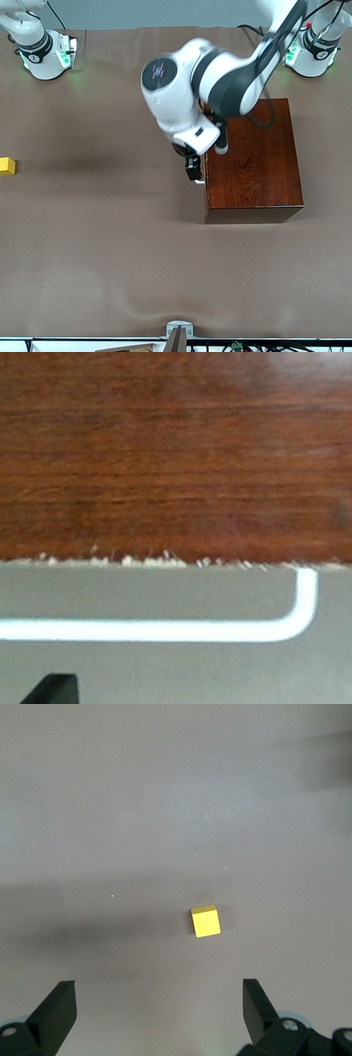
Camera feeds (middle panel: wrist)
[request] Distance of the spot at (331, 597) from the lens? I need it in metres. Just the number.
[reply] 0.414
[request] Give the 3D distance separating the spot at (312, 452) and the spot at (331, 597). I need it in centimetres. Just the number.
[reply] 22.8
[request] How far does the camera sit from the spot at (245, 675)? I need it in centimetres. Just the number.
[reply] 42.2
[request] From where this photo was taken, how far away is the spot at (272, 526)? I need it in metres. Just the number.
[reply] 0.209
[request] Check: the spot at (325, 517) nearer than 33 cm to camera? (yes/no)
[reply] yes
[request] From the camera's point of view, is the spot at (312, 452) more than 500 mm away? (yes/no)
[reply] no
